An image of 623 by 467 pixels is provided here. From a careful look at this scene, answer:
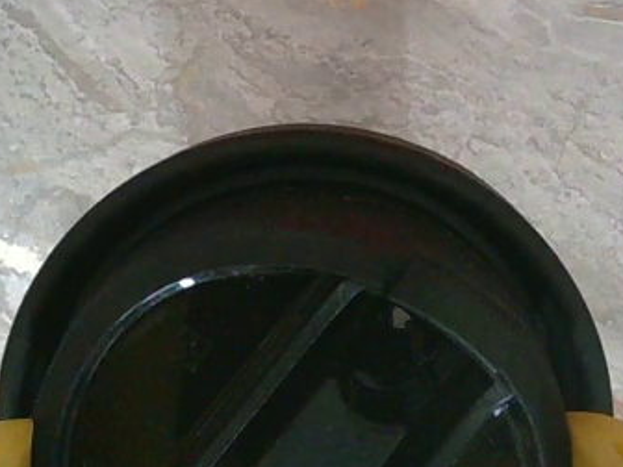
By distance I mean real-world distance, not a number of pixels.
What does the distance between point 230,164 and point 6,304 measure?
0.517 ft

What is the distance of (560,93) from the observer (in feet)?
0.687

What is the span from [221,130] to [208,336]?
5.22 inches

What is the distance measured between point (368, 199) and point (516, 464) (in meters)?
0.037

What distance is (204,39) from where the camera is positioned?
20.9 cm

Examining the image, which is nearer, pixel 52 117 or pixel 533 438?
pixel 533 438

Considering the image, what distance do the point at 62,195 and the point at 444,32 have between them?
12.4 cm

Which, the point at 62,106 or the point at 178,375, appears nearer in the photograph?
the point at 178,375

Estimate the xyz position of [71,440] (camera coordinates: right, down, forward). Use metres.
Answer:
(-0.030, 0.026, 0.091)

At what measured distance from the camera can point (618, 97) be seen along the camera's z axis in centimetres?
20.9

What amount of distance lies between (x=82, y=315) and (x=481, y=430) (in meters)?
0.050

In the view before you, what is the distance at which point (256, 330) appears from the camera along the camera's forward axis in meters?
0.089

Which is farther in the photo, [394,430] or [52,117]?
[52,117]

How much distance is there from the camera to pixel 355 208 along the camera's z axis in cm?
9.2

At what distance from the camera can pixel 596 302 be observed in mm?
221

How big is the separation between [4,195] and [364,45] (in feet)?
0.389

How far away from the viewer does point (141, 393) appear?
91 mm

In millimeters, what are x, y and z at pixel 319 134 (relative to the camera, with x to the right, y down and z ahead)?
(1, -13, 97)

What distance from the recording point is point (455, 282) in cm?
8.3

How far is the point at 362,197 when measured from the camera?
95 millimetres

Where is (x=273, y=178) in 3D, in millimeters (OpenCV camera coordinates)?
(-5, -7, 97)
